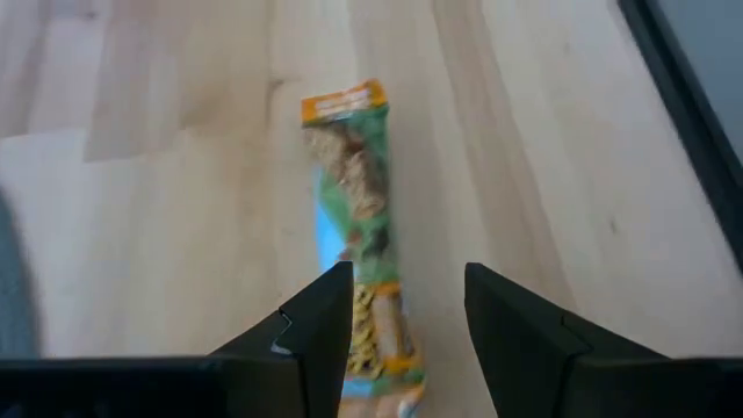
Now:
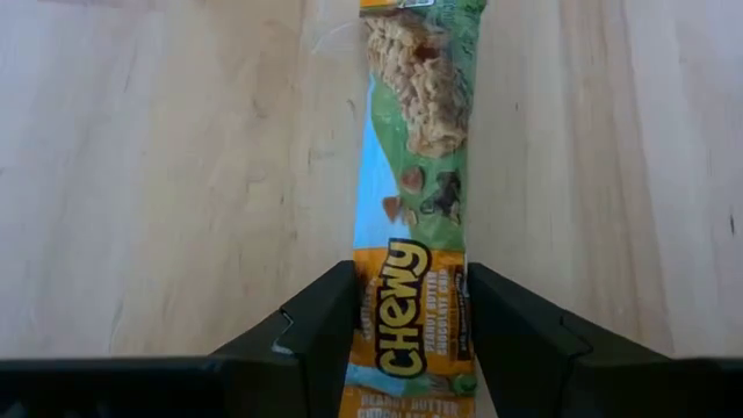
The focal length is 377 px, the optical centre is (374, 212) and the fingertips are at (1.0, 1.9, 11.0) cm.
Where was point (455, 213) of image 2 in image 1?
[387, 255]
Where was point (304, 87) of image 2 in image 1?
[274, 183]
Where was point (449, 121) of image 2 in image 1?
[374, 192]
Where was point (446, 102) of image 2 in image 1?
[370, 180]
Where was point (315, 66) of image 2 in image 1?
[278, 167]
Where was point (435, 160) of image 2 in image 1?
[368, 221]
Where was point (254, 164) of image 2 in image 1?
[247, 241]
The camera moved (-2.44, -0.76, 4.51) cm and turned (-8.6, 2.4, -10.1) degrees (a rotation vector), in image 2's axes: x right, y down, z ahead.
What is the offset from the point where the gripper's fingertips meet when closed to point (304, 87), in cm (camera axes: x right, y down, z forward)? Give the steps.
In image 1: (274, 183)
Lens distortion: small
With the camera's turn undone = (274, 183) rotated by (8.6, -2.4, 10.1) degrees = (266, 105)
Shift in x = 266 - 304 = -38 px
Pixels from centre = 266 - 374 = -108 px
Depth = (focal length * move right - pixels from centre * move ahead) / shift = (377 * (-2.44) - (-108) * 4.51) / (-38) = (-919.88 - (-487.08)) / (-38) = -432.8 / (-38) = 11.4 cm
Right of the camera = (x - centre x) * depth / focal length = (304 - 374) * 11.4 / 377 = -2.1 cm
Down from the camera = (y - centre y) * depth / focal length = (87 - 212) * 11.4 / 377 = -3.8 cm
From the fingertips = (right, down, depth) - fingertips = (-2.1, -3.8, 11.4) - (1.0, 1.9, 11.0) = (-3.1, -5.7, 0.4) cm
Would the fingertips close on that exact spot? no
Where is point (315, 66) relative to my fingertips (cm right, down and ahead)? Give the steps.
In image 1: (278, 167)
Lens distortion: small
With the camera's turn undone = (278, 167) rotated by (8.6, -2.4, 10.1) degrees = (272, 89)
Shift in x = 272 - 315 = -43 px
Pixels from centre = 272 - 374 = -102 px
Depth = (focal length * move right - pixels from centre * move ahead) / shift = (377 * (-2.44) - (-102) * 4.51) / (-43) = (-919.88 - (-460.02)) / (-43) = -459.86 / (-43) = 10.7 cm
Right of the camera = (x - centre x) * depth / focal length = (315 - 374) * 10.7 / 377 = -1.7 cm
Down from the camera = (y - centre y) * depth / focal length = (66 - 212) * 10.7 / 377 = -4.1 cm
From the fingertips = (right, down, depth) - fingertips = (-1.7, -4.1, 10.7) - (1.0, 1.9, 11.0) = (-2.7, -6.0, -0.3) cm
Would the fingertips close on that exact spot? no
